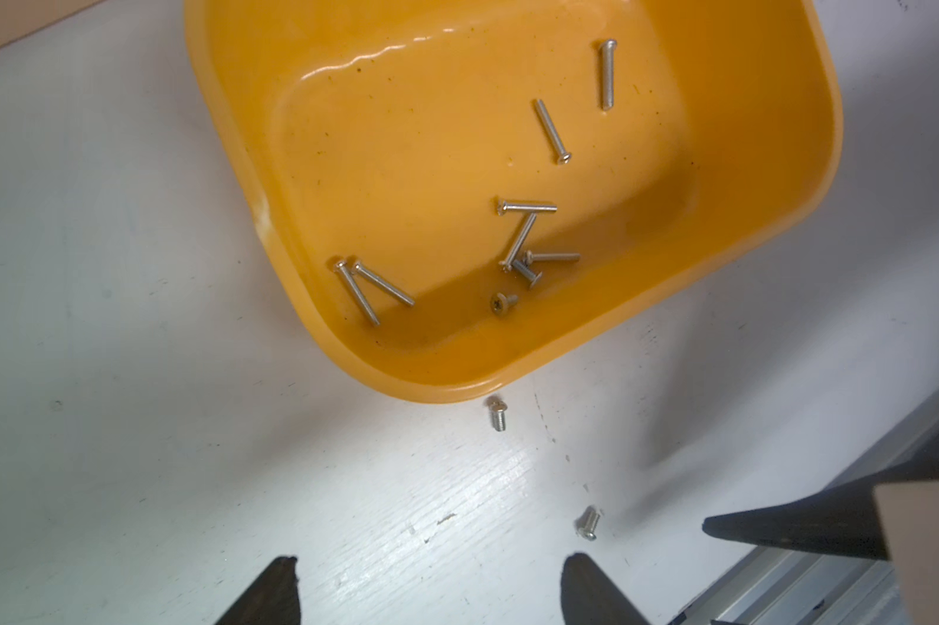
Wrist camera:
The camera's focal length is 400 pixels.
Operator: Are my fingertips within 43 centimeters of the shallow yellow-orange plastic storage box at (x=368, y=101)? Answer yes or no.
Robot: Yes
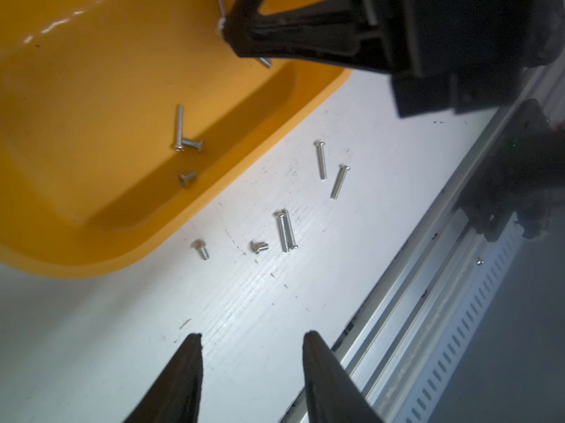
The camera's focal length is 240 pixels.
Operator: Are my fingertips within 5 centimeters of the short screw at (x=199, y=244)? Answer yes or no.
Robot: No
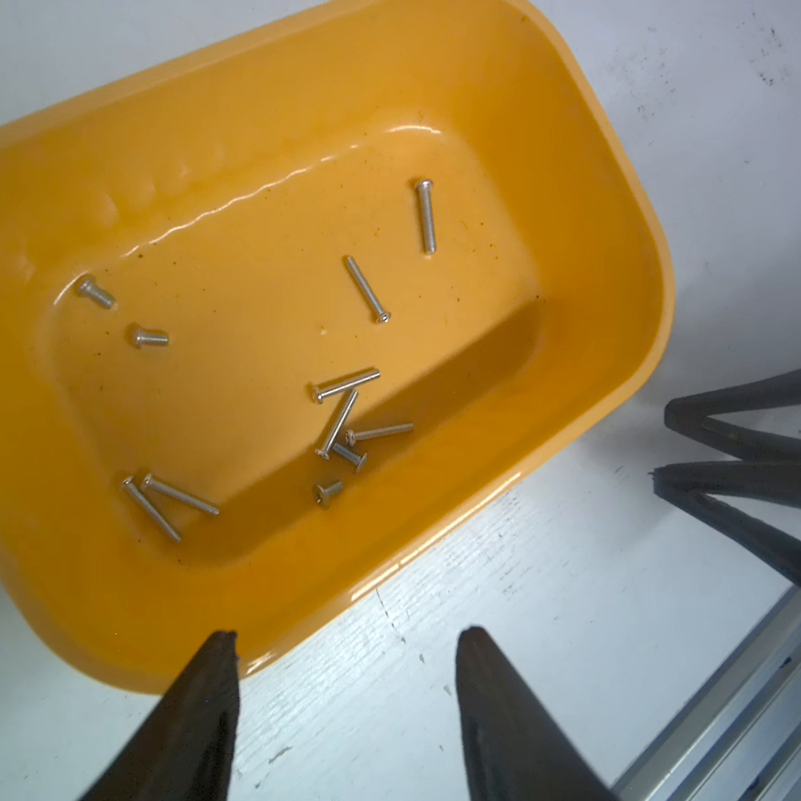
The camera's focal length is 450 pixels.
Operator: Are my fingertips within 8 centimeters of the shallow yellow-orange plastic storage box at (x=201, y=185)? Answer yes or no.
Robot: No
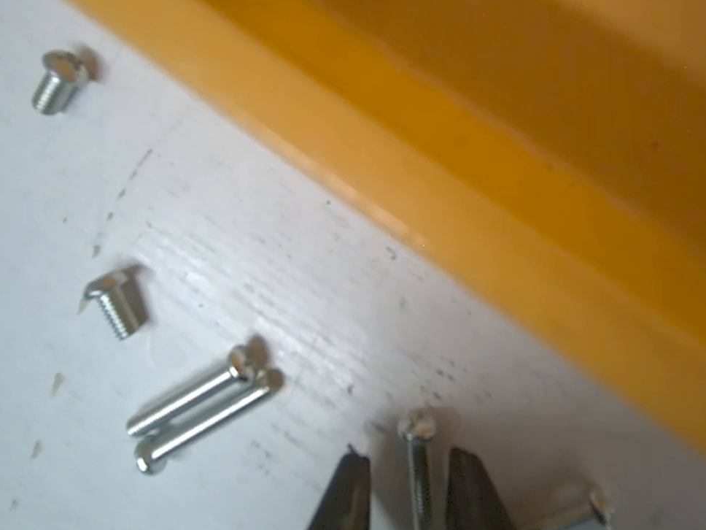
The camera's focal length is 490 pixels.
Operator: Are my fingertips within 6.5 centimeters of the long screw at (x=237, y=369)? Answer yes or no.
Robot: Yes
